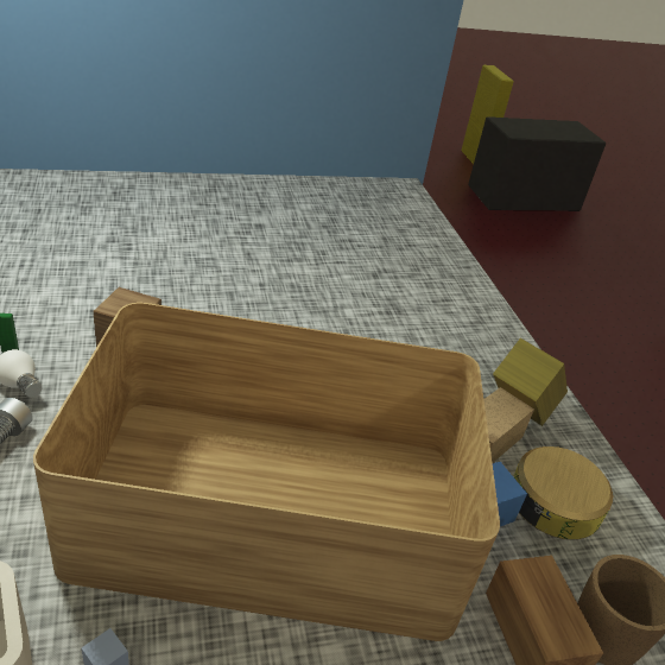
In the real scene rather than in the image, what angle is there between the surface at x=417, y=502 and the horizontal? 0°
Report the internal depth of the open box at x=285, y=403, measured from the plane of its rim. 12.0 cm
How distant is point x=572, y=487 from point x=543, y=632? 16.1 cm
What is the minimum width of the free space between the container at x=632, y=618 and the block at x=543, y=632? 1.0 cm
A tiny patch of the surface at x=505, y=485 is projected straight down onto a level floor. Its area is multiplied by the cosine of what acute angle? 0°
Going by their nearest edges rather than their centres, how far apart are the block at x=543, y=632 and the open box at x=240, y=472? 2.5 cm
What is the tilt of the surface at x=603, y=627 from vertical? 3°
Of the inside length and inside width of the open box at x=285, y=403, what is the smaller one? 19.5 cm
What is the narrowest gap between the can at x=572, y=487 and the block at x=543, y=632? 5.6 cm
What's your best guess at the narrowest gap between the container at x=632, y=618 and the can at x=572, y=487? 5.4 cm
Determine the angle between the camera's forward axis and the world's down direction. 53°
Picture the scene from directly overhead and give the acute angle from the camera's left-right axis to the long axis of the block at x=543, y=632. 78°
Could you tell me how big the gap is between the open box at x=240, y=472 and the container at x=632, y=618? 8.8 cm
